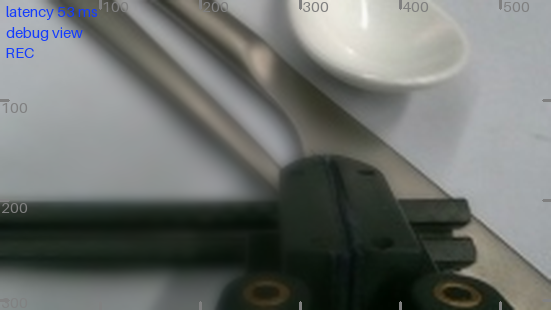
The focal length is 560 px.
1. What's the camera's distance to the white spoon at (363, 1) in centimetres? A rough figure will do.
15
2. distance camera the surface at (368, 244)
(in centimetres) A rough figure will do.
8
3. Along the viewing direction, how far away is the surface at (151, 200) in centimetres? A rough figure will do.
13
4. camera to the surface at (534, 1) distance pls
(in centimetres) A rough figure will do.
18
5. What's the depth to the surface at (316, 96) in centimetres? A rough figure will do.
14
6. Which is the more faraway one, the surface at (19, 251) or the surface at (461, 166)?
surface at (461, 166)
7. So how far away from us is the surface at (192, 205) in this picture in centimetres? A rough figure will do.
12
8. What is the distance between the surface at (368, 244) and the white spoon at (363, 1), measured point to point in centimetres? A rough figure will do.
9
